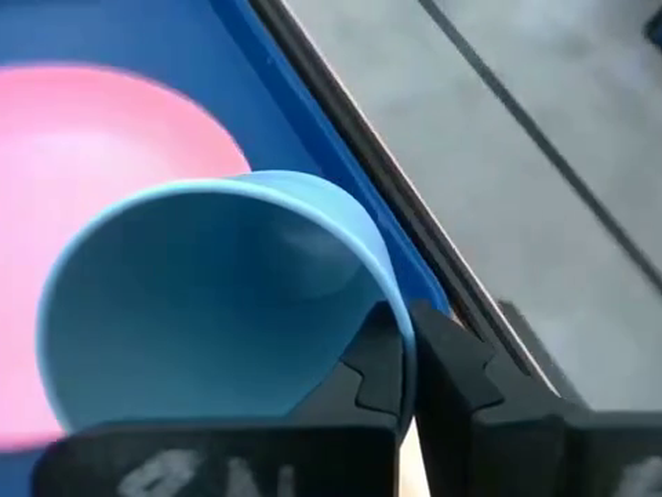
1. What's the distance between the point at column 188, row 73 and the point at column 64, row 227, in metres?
0.161 metres
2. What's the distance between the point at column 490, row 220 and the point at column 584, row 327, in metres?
0.464 metres
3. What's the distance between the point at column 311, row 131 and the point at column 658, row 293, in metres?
1.692 metres
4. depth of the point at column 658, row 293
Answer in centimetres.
152.1 centimetres
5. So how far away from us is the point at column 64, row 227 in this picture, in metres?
0.294 metres
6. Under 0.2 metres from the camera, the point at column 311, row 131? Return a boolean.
false
